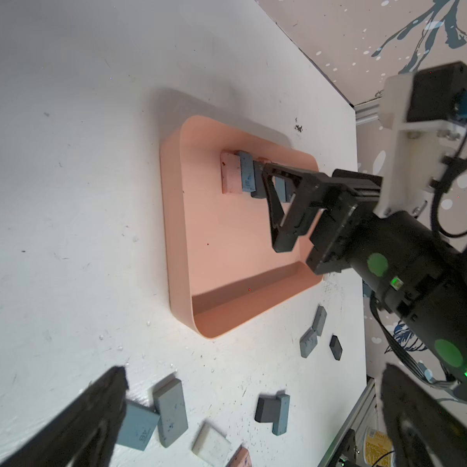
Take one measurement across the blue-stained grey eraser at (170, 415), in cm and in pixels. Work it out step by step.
Physical span ≈ 4.8 cm
Edge pixels: (167, 383), (174, 440)
Span in pixels = √((174 − 167)² + (440 − 383)²) = 57 px
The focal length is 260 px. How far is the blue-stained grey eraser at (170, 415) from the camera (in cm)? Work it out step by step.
Distance from the camera = focal length × physical span ÷ span in pixels = 260 × 4.8 ÷ 57 = 21.9 cm
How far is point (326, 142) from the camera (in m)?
0.560
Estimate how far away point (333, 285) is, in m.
0.555
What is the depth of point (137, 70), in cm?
23.0
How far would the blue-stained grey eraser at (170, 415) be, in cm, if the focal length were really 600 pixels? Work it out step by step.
Distance from the camera = focal length × physical span ÷ span in pixels = 600 × 4.8 ÷ 57 = 50.5 cm
